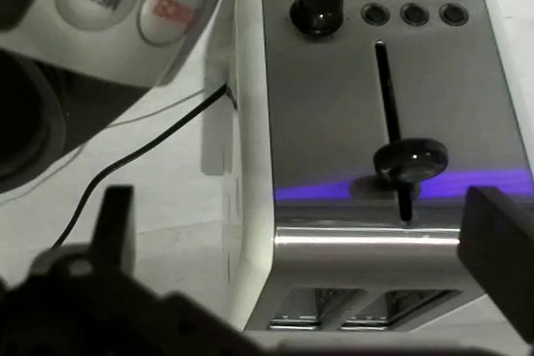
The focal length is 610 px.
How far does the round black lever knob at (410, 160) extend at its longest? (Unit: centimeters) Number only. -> 3.1
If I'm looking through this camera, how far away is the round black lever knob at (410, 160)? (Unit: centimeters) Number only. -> 27.5
